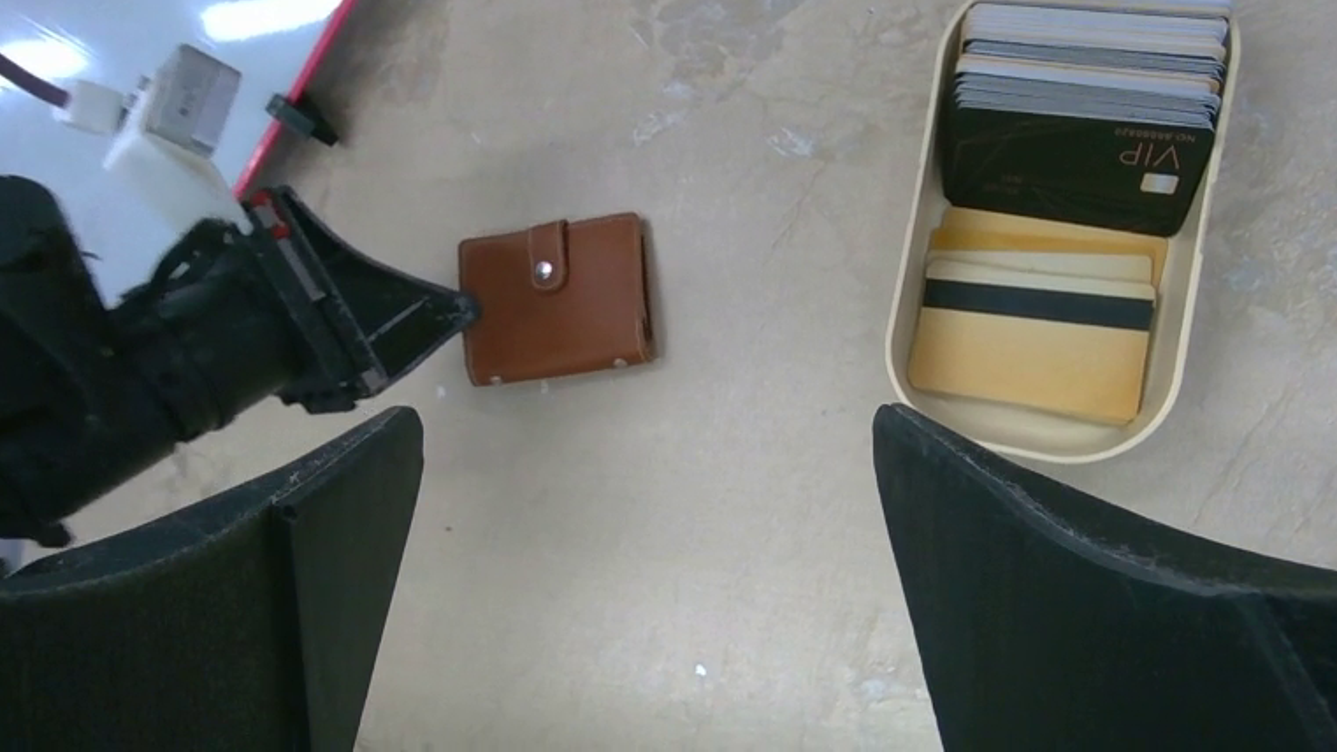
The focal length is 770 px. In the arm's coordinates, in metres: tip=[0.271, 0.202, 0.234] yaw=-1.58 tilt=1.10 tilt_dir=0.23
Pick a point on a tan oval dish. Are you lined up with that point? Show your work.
Tan oval dish: pixel (900, 313)
Going straight down, the gripper lands at: (854, 444)
Offset right in the picture ≈ 0.029 m
Offset up in the picture ≈ 0.051 m
Picture right, in the arm's axes = (cos(yaw), sin(yaw)) = (cos(-1.58), sin(-1.58)) = (-0.009, -1.000)
Picture up, in the arm's axes = (-sin(yaw), cos(yaw)) = (1.000, -0.009)
Move = offset right × picture right + offset up × picture up = 0.029 × (-0.009, -1.000) + 0.051 × (1.000, -0.009) = (0.051, -0.029) m
Goal = tip + move = (0.271, 0.202) + (0.051, -0.029) = (0.322, 0.173) m
Length of the move = √(0.051² + (-0.029)²) = 0.059 m
Lined up (within 0.02 m)? 0.059 ≥ 0.02, so no
